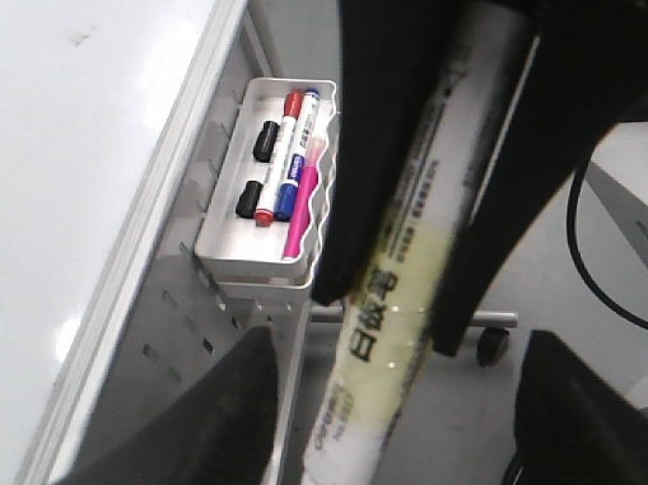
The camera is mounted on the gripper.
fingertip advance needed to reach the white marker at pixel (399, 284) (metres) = 0.010
